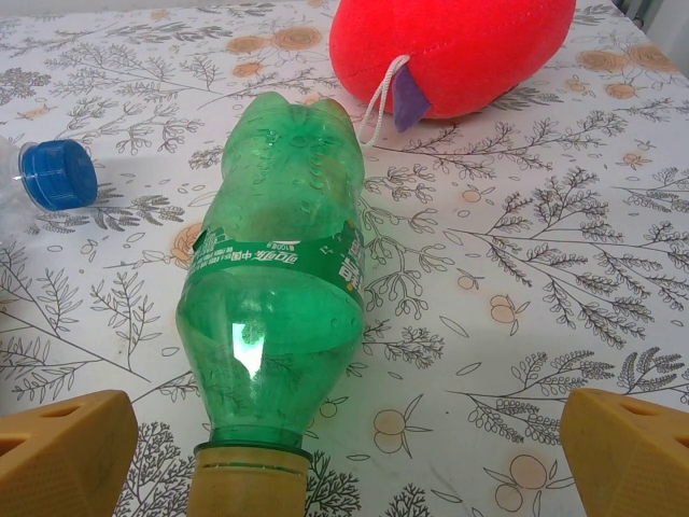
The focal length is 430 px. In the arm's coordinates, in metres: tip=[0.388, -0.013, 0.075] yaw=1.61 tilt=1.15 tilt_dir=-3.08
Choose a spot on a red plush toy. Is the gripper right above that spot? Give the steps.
Red plush toy: pixel (452, 49)
Where the gripper would land: (357, 476)
Error right in the image ≈ 0.048 m
Error up in the image ≈ 0.160 m
Image right, in the arm's axes = (cos(yaw), sin(yaw)) = (cos(1.61), sin(1.61)) = (-0.039, 0.999)
Image up, in the arm's axes = (-sin(yaw), cos(yaw)) = (-0.999, -0.039)
Move = error right * image right + error up * image up = 0.048 * (-0.039, 0.999) + 0.160 * (-0.999, -0.039) = (-0.162, 0.042) m
New position = tip + move = (0.388, -0.013) + (-0.162, 0.042) = (0.226, 0.029) m
Length of the move = sqrt((-0.162)^2 + 0.042^2) = 0.167 m
Lined up (within 0.02 m)? 0.167 >= 0.02, so no
